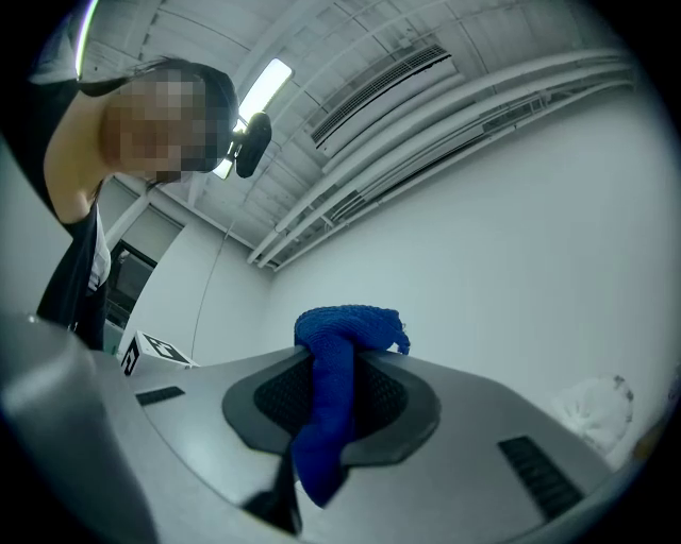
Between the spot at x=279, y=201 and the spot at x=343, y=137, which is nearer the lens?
The spot at x=343, y=137, it seems.
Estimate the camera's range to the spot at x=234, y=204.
Close to 1.85 meters.
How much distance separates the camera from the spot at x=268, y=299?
Approximately 2.28 meters.
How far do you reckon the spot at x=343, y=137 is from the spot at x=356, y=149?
Just about 0.15 meters.
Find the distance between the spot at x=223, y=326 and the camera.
I'd estimate 1.70 meters.
